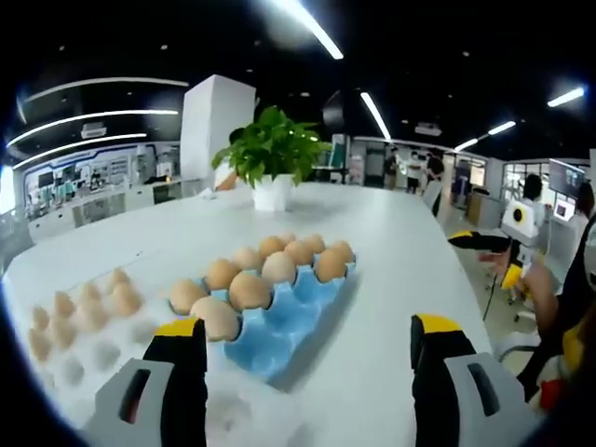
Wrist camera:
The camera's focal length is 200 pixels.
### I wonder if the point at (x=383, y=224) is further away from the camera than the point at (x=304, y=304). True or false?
True

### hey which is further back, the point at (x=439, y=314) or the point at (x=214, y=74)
The point at (x=214, y=74)

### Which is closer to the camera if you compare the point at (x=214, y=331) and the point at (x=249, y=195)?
The point at (x=214, y=331)

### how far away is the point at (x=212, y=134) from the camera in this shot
2708 millimetres

